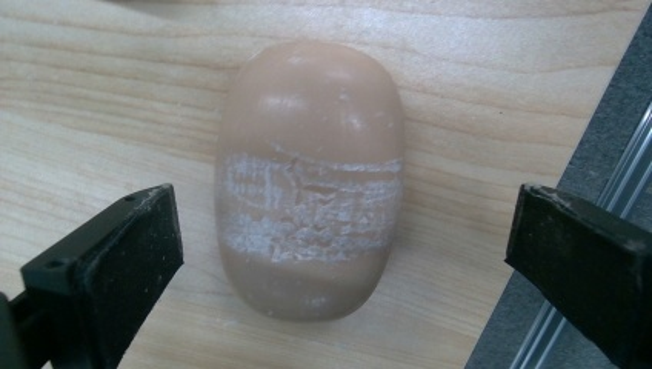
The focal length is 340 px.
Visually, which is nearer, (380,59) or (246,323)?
(380,59)

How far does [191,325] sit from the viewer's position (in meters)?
0.139

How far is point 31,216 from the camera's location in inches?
4.95

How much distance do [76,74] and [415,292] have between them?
14.5 centimetres

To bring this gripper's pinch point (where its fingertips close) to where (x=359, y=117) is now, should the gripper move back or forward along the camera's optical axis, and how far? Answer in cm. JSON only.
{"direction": "back", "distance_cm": 3.6}

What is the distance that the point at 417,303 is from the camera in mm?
135

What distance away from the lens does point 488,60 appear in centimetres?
10.7

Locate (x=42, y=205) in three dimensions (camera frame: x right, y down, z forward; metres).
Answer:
(-0.106, 0.008, 0.125)

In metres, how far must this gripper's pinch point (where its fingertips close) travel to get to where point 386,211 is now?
0.017

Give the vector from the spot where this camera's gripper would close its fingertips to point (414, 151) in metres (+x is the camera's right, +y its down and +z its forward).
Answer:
(0.022, -0.018, 0.004)

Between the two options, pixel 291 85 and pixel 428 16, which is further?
pixel 428 16

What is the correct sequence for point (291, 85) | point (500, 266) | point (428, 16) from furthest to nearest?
point (500, 266)
point (428, 16)
point (291, 85)

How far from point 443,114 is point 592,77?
4.9 centimetres

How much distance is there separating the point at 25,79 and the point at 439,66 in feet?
0.451

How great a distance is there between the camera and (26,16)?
106 millimetres

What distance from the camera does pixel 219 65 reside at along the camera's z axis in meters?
0.109

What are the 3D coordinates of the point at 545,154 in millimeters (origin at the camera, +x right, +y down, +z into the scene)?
(77, -10, 116)

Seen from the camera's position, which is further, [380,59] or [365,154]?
[380,59]

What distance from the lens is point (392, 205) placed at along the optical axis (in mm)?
98

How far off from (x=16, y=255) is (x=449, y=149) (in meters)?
0.170

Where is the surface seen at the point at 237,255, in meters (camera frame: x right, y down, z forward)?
(-0.027, 0.022, 0.102)

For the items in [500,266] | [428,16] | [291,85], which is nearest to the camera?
[291,85]

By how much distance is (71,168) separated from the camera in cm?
12.0

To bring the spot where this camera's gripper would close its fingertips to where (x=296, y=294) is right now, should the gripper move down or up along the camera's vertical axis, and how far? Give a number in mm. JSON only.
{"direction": "down", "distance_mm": 27}

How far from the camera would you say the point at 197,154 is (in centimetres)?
11.8

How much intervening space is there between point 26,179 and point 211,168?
2.71 inches
